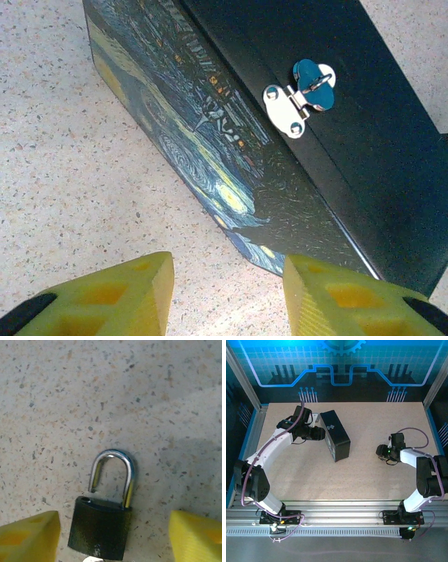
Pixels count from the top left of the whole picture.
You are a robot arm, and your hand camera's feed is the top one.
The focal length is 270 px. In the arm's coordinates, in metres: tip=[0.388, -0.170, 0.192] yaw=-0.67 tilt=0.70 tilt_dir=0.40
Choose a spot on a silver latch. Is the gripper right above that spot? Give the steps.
Silver latch: at (298, 101)
Spot straight below the gripper: (159, 225)
Gap right in the picture: about 0.027 m
Gap up in the picture: about 0.061 m
Picture right, in the arm's axes = (cos(yaw), sin(yaw)) = (cos(-0.67), sin(-0.67)) = (0.784, -0.621)
Picture up, in the arm's axes = (-sin(yaw), cos(yaw)) = (0.621, 0.784)
Move = gap right * picture right + gap up * picture up = 0.027 * (0.784, -0.621) + 0.061 * (0.621, 0.784) = (0.059, 0.031) m
Goal = tip + move = (0.388, -0.170) + (0.059, 0.031) = (0.447, -0.139) m
Length of the move = sqrt(0.059^2 + 0.031^2) = 0.067 m
Lined up (within 0.02 m)? 0.067 >= 0.02, so no
